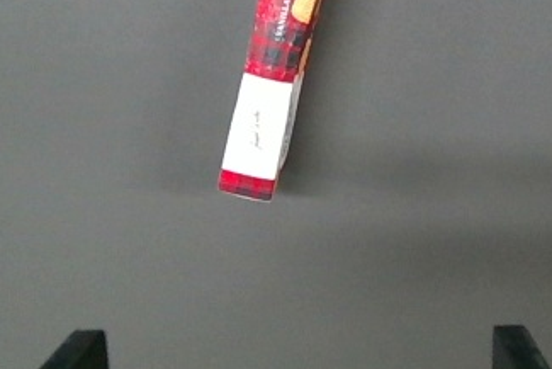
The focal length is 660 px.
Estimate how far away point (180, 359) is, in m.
0.592
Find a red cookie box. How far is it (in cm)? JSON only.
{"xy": [282, 55], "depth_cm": 45.6}
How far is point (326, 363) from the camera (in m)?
0.596
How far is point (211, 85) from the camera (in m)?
0.546
